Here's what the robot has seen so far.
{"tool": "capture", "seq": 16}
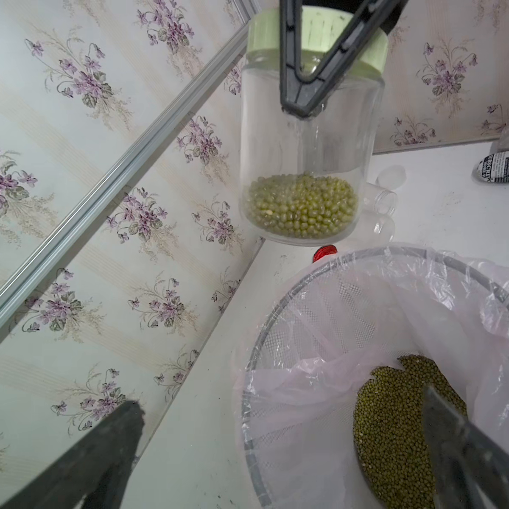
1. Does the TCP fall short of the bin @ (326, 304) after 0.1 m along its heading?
Yep.
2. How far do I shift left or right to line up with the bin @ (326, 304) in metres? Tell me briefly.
About 0.048 m right.
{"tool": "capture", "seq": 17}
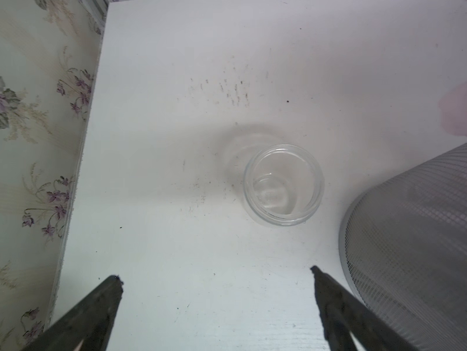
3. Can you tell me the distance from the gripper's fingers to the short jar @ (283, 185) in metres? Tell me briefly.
Approximately 0.229 m.
